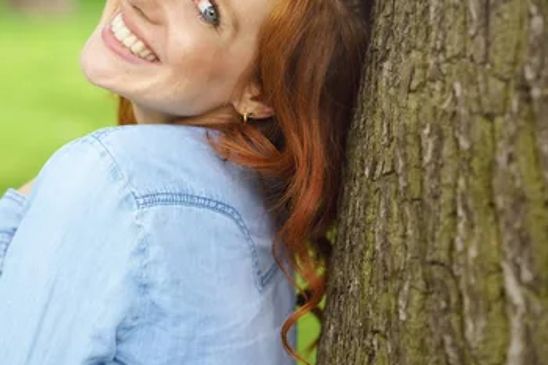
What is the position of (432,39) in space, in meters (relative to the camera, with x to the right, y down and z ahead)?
(0.23, -0.21, 1.57)

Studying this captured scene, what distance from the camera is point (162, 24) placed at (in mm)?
1974

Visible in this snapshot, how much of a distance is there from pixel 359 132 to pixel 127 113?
2.79 ft

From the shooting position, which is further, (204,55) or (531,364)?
(204,55)

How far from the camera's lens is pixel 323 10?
1.91m

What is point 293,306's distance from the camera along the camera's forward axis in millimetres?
2074

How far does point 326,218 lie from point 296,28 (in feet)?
1.16

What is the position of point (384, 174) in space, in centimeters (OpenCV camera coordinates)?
(17, -1, 166)

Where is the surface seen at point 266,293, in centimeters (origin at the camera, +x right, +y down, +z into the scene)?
(-1, 20, 195)

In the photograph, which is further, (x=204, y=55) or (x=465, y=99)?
(x=204, y=55)

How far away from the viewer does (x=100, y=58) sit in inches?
79.2

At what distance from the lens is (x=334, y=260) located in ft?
6.04

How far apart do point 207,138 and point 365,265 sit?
40cm

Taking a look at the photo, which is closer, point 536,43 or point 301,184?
point 536,43

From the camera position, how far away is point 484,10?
149 cm

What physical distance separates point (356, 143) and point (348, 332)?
31 centimetres

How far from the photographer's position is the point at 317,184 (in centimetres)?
189

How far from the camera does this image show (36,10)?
1913 cm

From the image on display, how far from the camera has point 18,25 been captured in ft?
52.4

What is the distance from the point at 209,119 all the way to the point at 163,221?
33 cm

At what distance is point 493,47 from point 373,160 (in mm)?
304
